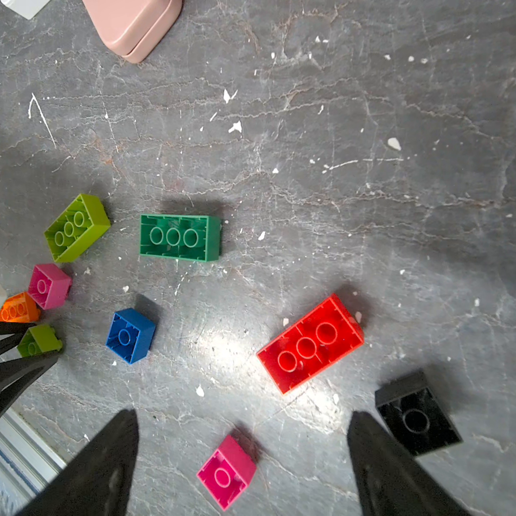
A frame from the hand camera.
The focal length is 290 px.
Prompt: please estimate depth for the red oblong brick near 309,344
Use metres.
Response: 0.193 m

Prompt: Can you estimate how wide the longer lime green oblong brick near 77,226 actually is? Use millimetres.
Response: 41 mm

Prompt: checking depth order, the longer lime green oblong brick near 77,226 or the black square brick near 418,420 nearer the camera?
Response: the black square brick

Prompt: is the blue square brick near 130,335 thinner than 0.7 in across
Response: no

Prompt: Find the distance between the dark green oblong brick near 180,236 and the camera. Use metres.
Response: 0.224 m

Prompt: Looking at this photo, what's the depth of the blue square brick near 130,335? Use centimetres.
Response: 25.1 cm

